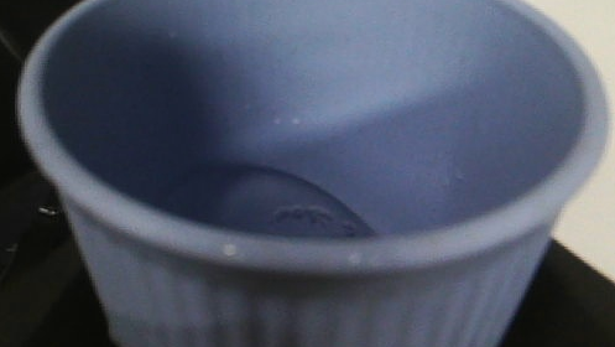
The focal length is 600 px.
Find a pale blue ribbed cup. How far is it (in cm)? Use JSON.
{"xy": [319, 130], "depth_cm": 13.6}
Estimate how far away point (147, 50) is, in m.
0.108
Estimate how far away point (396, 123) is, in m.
0.128
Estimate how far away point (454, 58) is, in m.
0.114
